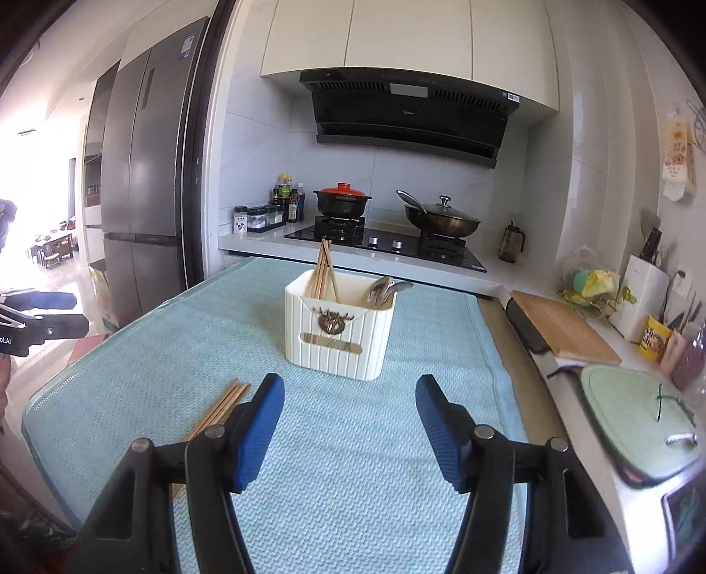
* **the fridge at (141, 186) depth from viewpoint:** 87.8 centimetres
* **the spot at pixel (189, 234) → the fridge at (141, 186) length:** 43.1 centimetres
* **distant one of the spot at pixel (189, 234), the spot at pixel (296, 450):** the spot at pixel (189, 234)
